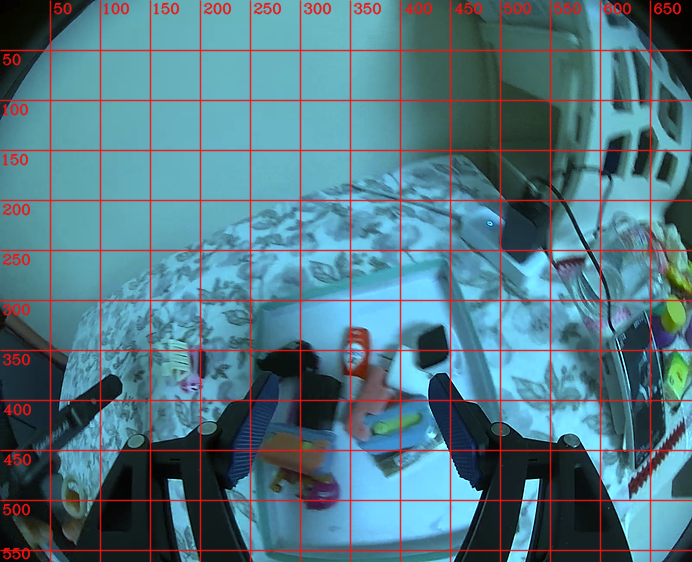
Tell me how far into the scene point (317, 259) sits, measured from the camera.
37.1 cm
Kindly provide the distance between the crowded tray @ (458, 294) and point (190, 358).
35.0 cm
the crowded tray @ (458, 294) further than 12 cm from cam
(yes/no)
yes
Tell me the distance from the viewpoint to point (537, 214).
19.8 cm
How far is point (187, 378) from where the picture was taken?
30.2 cm
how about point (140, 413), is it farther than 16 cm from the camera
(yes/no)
yes
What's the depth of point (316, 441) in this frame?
19.8 cm
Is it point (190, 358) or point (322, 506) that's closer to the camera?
point (322, 506)
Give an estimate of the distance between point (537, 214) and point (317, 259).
28.6 cm
